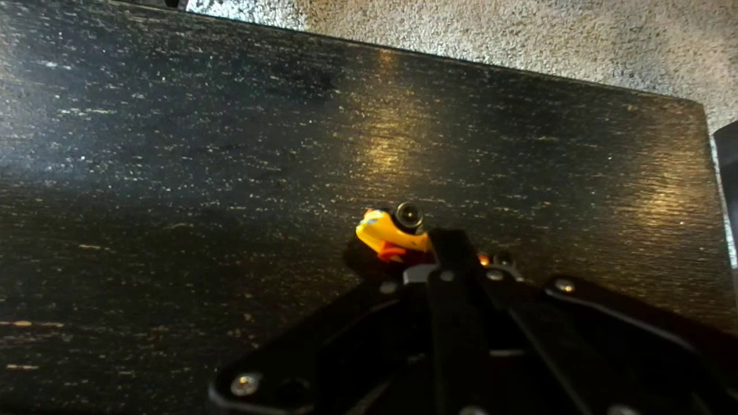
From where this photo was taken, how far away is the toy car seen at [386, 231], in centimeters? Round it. 19 cm
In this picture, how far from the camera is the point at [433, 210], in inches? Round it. 8 in
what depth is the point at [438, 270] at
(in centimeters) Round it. 13 cm
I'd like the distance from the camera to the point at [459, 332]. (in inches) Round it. 4 in
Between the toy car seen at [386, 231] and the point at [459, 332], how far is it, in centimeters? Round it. 10 cm
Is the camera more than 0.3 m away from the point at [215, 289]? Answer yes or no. No
